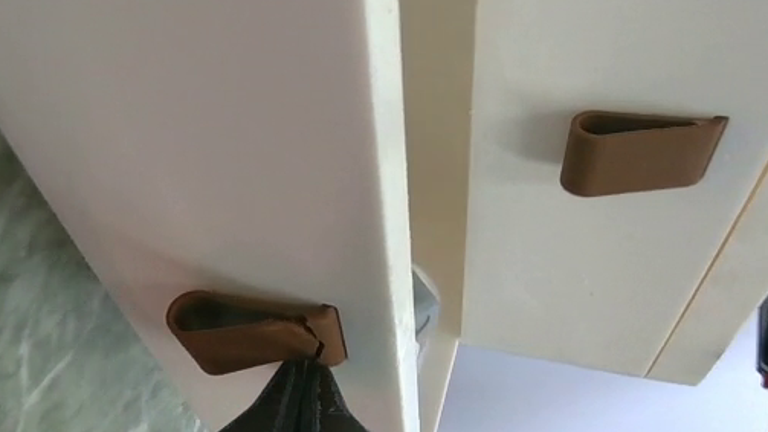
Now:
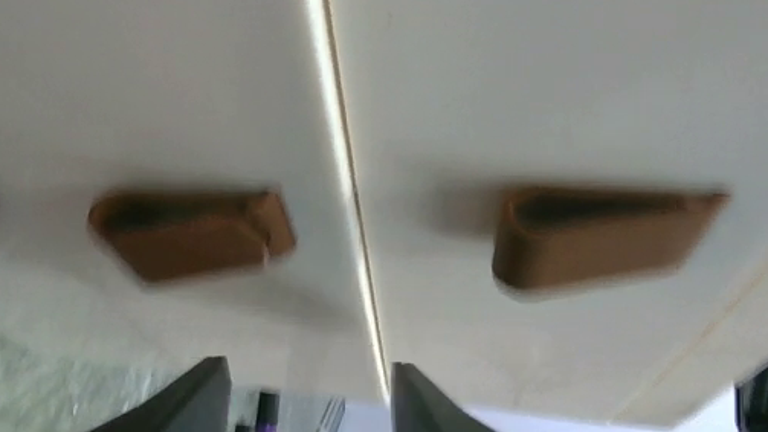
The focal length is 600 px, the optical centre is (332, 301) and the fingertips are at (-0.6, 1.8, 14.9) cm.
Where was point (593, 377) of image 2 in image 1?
[630, 313]
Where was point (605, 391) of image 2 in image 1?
[640, 331]
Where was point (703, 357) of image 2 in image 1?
[718, 286]
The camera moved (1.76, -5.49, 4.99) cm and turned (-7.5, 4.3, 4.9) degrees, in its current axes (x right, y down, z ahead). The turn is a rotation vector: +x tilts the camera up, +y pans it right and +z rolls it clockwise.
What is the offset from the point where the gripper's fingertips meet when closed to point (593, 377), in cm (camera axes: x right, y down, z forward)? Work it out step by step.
In image 1: (630, 313)
Lens distortion: small
With the camera's turn undone = (630, 313) rotated by (7.5, -4.3, -4.9) degrees = (575, 212)
Disparity in y = 212 - 377 = -165 px
Pixels from centre = 212 - 301 = -89 px
Depth = (focal length * move down - pixels from centre * move ahead) / disparity = (600 * (-5.49) - (-89) * 4.99) / (-165) = (-3294 - (-444.11)) / (-165) = -2849.89 / (-165) = 17.3 cm
Right of the camera = (x - centre x) * depth / focal length = (593 - 332) * 17.3 / 600 = 7.5 cm
Down from the camera = (y - centre y) * depth / focal length = (377 - 301) * 17.3 / 600 = 2.2 cm
Offset = (right, down, depth) - fingertips = (7.5, 2.2, 17.3) - (-0.6, 1.8, 14.9) = (8.1, 0.4, 2.4) cm
Is that point where the fingertips would close? no
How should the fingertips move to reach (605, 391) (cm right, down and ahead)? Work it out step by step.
In image 1: (640, 331)
Lens distortion: small
With the camera's turn undone = (640, 331) rotated by (7.5, -4.3, -4.9) degrees = (584, 229)
Disparity in y = 229 - 391 = -162 px
Pixels from centre = 229 - 301 = -72 px
Depth = (focal length * move down - pixels from centre * move ahead) / disparity = (600 * (-5.49) - (-72) * 4.99) / (-162) = (-3294 - (-359.28)) / (-162) = -2934.72 / (-162) = 18.1 cm
Right of the camera = (x - centre x) * depth / focal length = (605 - 332) * 18.1 / 600 = 8.2 cm
Down from the camera = (y - centre y) * depth / focal length = (391 - 301) * 18.1 / 600 = 2.7 cm
Offset = (right, down, depth) - fingertips = (8.2, 2.7, 18.1) - (-0.6, 1.8, 14.9) = (8.8, 0.9, 3.2) cm
Is that point where the fingertips would close? no
